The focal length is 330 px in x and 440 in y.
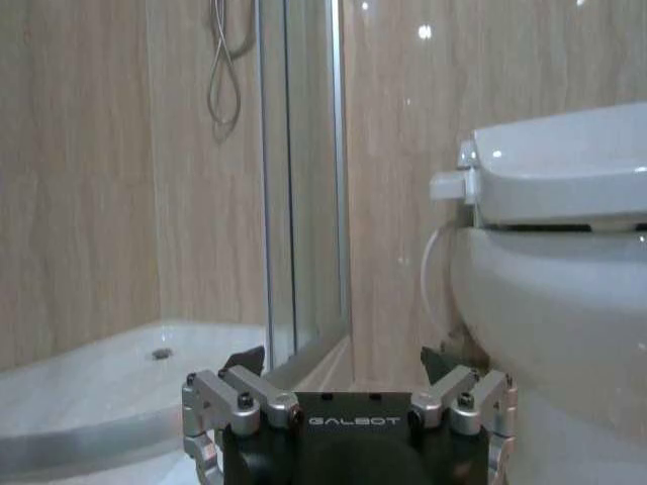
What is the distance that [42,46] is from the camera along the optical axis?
1.04m

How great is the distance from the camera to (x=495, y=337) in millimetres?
569

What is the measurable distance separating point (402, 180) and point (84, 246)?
3.670 feet

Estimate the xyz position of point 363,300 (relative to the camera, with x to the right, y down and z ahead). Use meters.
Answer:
(0.134, 0.141, 1.164)

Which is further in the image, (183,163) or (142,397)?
(183,163)

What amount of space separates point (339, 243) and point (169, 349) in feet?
2.34

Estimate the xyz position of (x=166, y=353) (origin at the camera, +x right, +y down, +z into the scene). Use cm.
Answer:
(-58.9, 29.4, 121.3)

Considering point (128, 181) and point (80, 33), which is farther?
point (128, 181)

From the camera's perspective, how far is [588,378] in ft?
1.42

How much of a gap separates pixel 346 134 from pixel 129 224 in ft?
2.97

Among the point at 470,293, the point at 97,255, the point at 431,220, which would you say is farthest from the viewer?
the point at 97,255

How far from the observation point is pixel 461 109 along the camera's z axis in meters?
1.04

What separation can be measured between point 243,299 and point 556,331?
3.560ft

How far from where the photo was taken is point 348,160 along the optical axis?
3.811 ft

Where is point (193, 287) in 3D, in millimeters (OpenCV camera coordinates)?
(-556, 127, 1384)

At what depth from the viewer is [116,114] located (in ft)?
4.18

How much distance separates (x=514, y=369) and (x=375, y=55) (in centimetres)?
87.4

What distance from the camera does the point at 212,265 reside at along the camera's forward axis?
4.431ft

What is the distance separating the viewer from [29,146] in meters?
1.00

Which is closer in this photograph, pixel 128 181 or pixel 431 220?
pixel 431 220

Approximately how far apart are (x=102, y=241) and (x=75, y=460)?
81.2 cm

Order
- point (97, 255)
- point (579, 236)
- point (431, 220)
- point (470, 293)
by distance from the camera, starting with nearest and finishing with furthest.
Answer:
point (579, 236), point (470, 293), point (431, 220), point (97, 255)

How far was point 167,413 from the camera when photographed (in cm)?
60.5
